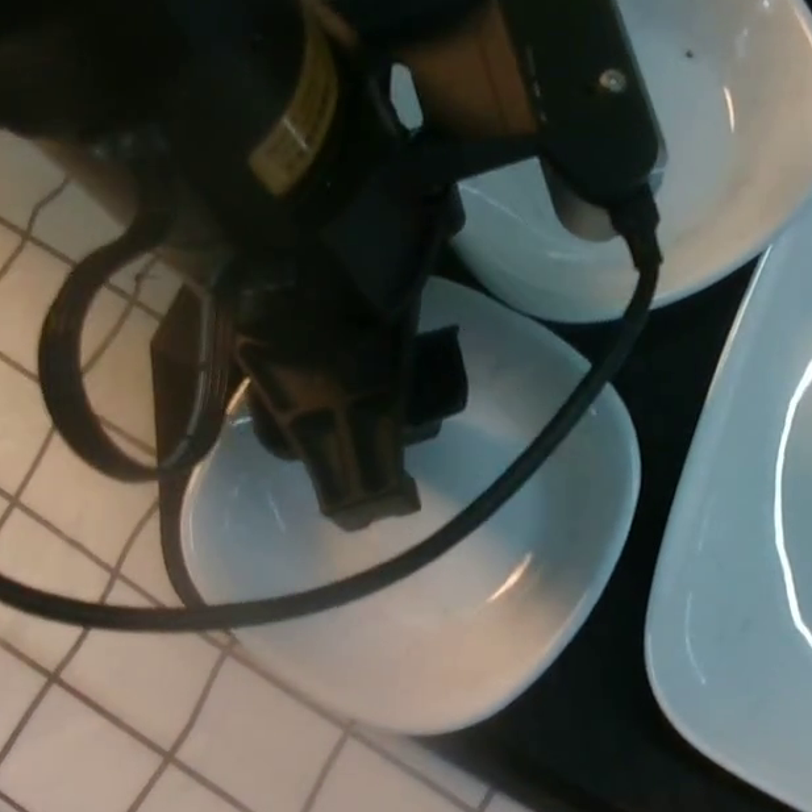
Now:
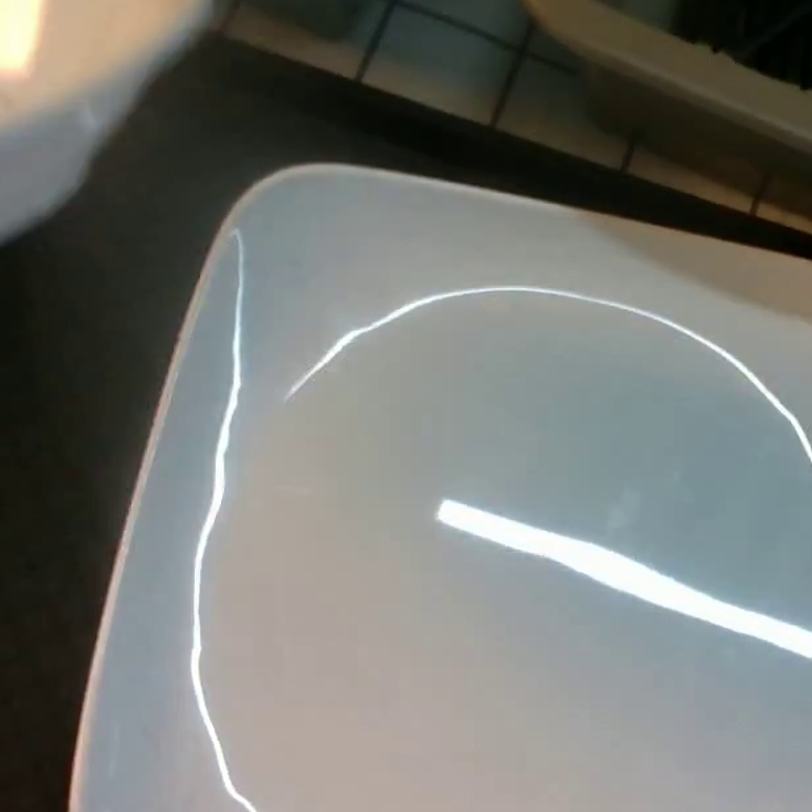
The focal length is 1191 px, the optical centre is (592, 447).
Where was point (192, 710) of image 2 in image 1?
[763, 538]
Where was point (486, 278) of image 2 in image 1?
out of view
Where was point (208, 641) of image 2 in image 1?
[784, 477]
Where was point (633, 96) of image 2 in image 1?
out of view
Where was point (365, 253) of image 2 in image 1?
out of view
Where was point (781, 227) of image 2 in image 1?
out of view
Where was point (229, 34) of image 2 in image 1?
out of view
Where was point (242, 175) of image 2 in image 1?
out of view
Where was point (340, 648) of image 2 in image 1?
out of view
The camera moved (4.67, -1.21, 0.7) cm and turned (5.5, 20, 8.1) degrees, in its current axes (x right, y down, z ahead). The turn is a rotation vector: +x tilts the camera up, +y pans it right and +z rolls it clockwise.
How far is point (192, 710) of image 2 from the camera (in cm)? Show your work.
Match in image 1: (763, 538)
Lens distortion: small
With the camera's turn undone = (763, 538) rotated by (-5.5, -20, -8.1) degrees = (363, 661)
Disparity in x = 363 - 192 = 171 px
Pixels from centre = 363 - 592 = -229 px
Depth = (focal length * move right - pixels from centre * move ahead) / disparity = (1191 * 4.67 - (-229) * 0.7) / 171 = (5561.97 - (-160.3)) / 171 = 5722.27 / 171 = 33.5 cm
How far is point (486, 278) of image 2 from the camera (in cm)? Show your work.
Match in image 1: out of view, so can't triangulate
Estimated depth ~ 38.5 cm
